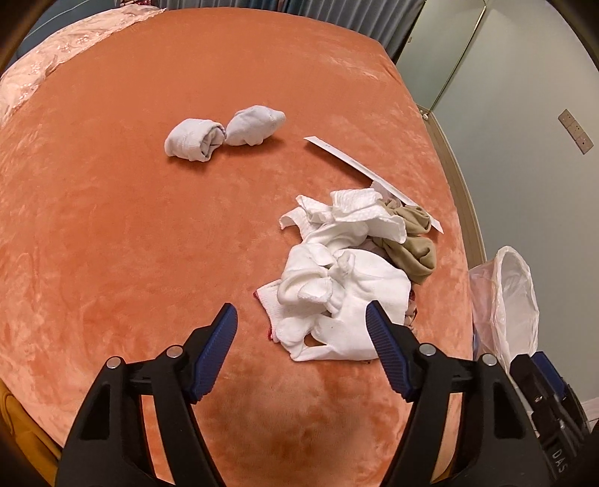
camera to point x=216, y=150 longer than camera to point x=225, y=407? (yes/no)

Yes

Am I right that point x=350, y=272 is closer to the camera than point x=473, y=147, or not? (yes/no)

Yes

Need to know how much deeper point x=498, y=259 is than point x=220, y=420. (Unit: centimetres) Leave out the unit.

12.1

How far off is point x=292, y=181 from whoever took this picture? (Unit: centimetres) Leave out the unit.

26.4

